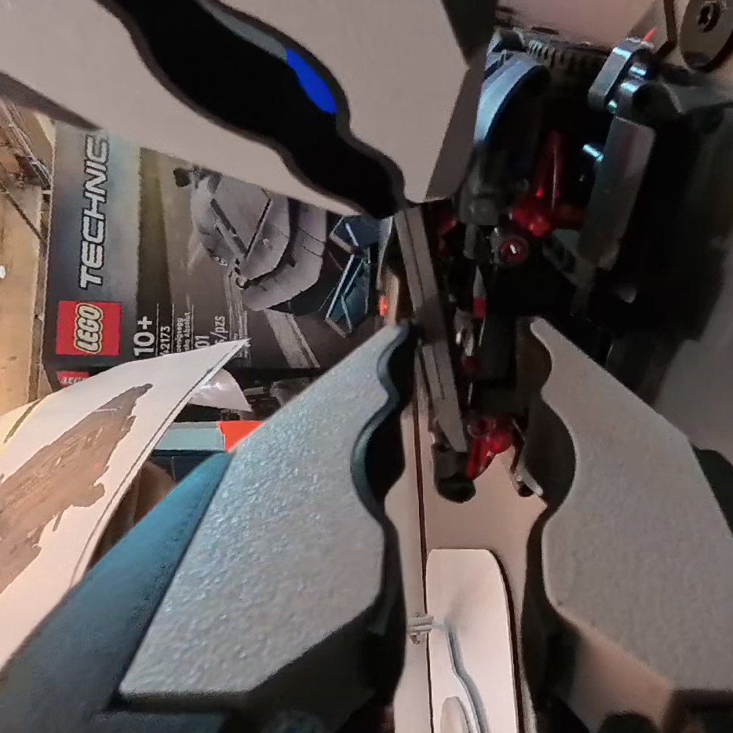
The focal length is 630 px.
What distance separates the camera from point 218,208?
0.52 m

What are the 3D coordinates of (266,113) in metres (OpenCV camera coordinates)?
(-0.014, -0.040, 0.107)

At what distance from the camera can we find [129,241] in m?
0.51

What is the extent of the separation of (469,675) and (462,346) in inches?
10.38

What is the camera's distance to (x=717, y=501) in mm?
78

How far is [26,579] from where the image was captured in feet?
1.03

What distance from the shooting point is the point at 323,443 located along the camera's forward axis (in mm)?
97

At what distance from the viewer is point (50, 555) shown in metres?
0.31

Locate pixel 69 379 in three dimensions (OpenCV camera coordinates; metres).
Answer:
(-0.201, 0.011, 0.485)

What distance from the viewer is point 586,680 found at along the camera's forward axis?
6.4 centimetres

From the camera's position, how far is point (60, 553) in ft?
1.01

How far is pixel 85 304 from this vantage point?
1.610 ft

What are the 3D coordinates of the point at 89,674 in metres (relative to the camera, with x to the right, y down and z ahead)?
(-0.027, 0.032, 0.069)
